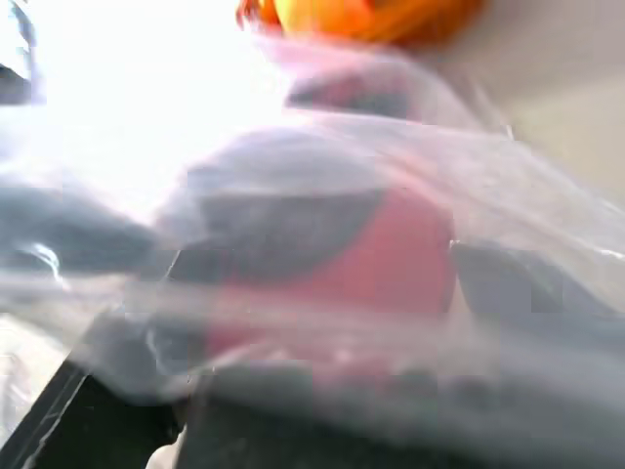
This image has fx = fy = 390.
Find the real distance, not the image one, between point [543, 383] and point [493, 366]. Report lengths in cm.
1.0 cm
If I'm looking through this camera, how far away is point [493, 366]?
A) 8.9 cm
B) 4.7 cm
A)
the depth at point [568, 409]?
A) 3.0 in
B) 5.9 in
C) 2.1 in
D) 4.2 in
A)
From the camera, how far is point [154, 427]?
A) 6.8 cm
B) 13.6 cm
A)
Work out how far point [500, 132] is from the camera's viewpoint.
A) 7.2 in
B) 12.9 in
A)
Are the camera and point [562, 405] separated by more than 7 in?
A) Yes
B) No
B)
